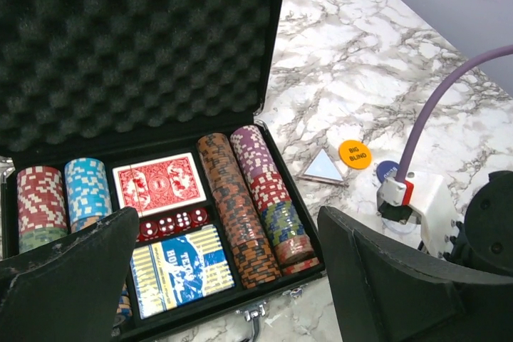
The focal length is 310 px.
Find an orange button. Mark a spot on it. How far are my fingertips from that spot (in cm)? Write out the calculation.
Where the fingertips would meet: at (229, 213), depth ≈ 14.9 cm
Orange button: at (353, 151), depth ≈ 44.5 cm
Ahead = object depth - fingertip depth = 44.5 - 14.9 = 29.6 cm
Right of the fingertips ≈ 16.5 cm
Down from the fingertips ≈ -5.2 cm
Straight-line distance = sqrt(ahead^2 + right^2 + down^2) = sqrt(29.6^2 + 16.5^2 + (-5.2)^2) = 34.3 cm
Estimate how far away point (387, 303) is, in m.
0.08
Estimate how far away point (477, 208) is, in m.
0.19
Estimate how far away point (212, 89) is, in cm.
35.7
